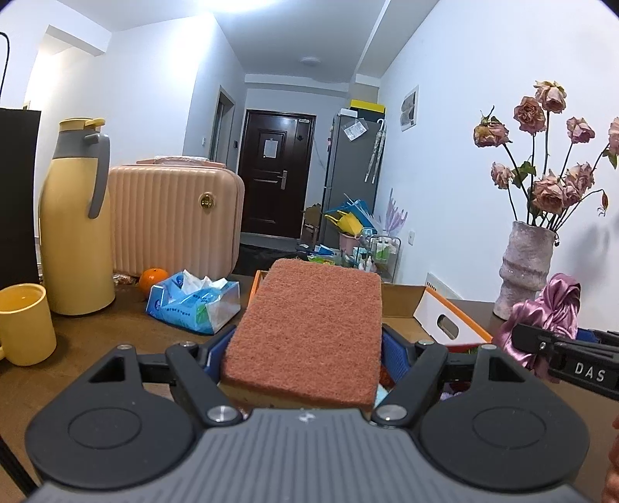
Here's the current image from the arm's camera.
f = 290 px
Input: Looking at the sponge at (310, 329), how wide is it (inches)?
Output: 2.6 in
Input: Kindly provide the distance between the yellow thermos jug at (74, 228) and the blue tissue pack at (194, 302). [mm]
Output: 221 mm
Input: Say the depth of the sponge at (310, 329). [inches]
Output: 5.0 in
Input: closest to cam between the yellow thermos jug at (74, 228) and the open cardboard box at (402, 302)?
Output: the yellow thermos jug
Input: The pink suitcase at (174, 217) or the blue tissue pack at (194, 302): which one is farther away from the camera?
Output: the pink suitcase
